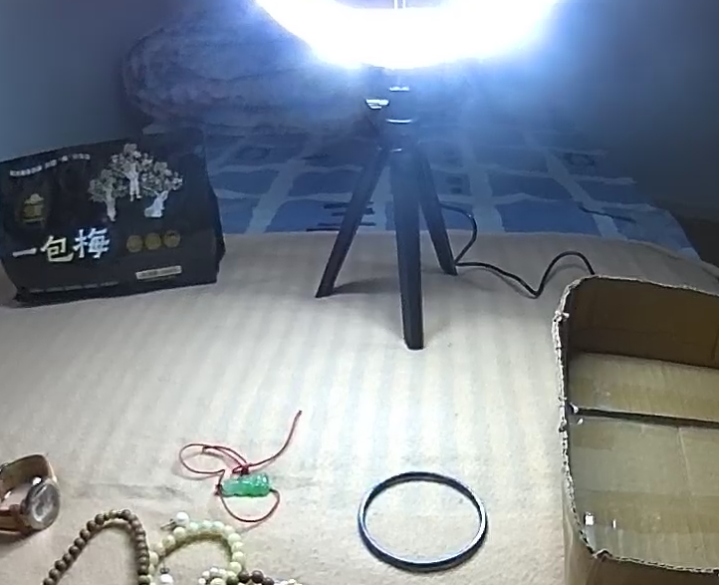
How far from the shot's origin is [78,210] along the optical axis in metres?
0.573

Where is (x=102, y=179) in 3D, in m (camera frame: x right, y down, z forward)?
(-0.255, -0.120, 0.567)

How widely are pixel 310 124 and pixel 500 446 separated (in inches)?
39.00

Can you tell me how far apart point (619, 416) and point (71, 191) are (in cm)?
53.7

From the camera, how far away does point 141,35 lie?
1.206 m

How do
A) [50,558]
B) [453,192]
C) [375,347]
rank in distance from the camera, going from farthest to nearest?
[453,192]
[375,347]
[50,558]

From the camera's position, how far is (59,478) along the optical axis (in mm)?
364

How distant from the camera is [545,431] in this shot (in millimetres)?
379

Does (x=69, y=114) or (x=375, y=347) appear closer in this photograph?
(x=375, y=347)

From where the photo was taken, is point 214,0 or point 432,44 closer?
point 432,44

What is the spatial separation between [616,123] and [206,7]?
111.9 cm

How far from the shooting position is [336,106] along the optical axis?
1.213m

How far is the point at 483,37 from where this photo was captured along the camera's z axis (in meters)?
0.419

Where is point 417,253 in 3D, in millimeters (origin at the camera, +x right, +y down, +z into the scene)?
(46, -31, 489)

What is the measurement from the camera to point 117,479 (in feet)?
1.186

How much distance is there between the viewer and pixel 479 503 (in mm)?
323

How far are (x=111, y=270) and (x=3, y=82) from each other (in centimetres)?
55.0

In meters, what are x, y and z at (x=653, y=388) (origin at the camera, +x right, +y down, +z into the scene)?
(0.209, 0.063, 0.399)

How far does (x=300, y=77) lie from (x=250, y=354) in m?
0.862

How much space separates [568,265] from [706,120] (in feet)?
4.286

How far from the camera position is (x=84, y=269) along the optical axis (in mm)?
584

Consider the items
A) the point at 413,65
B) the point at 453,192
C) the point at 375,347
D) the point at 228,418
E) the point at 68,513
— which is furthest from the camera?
the point at 453,192

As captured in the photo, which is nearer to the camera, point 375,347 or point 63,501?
point 63,501
